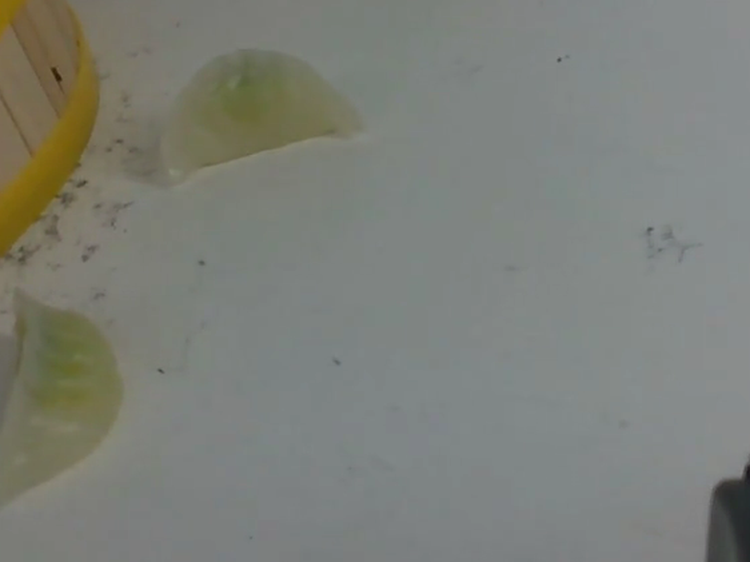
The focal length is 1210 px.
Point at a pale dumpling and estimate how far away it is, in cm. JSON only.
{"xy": [258, 103], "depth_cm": 37.0}
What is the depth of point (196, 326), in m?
0.327
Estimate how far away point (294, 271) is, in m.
0.336
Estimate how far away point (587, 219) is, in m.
0.328
